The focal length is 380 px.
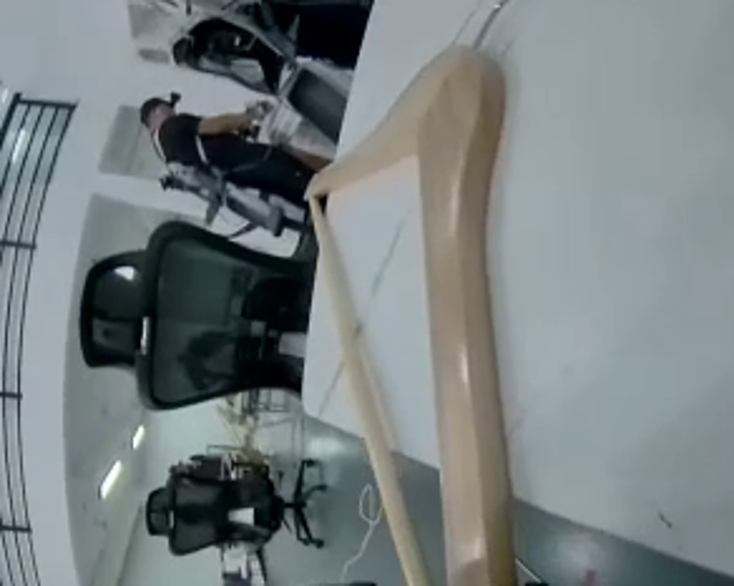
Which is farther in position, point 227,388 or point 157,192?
point 157,192

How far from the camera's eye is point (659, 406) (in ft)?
0.196

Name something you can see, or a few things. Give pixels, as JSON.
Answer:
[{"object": "wooden hanger", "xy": [466, 381]}]

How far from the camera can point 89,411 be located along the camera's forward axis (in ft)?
12.543

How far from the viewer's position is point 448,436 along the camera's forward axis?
10.8cm

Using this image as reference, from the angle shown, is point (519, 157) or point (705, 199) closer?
point (705, 199)

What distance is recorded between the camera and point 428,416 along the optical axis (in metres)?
0.140

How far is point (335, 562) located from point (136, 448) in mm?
3846

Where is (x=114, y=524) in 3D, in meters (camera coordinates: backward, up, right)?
(-3.939, -2.651, -3.370)

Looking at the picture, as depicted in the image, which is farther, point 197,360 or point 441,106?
point 197,360

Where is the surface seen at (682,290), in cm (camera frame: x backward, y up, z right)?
(-6.2, 0.4, 6.3)

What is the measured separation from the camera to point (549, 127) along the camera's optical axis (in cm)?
11.2

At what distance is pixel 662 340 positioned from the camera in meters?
0.064

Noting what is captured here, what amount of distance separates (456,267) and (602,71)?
2.97 inches

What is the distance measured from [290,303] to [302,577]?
8.781ft

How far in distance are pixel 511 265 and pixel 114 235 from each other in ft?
16.416

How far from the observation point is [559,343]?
3.51 inches

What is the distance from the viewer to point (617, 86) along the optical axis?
9.0 centimetres
